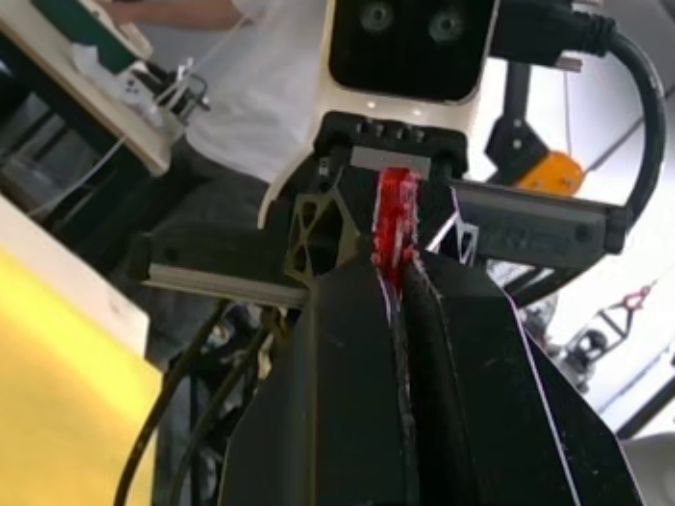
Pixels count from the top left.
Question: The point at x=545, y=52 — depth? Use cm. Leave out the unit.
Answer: 20.5

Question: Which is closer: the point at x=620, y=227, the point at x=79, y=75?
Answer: point at x=620, y=227

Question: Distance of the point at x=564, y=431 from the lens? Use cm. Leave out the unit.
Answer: 6.7

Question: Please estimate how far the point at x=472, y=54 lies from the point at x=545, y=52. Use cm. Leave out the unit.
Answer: 2.2

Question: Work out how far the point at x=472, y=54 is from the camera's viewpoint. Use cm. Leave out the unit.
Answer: 19.7

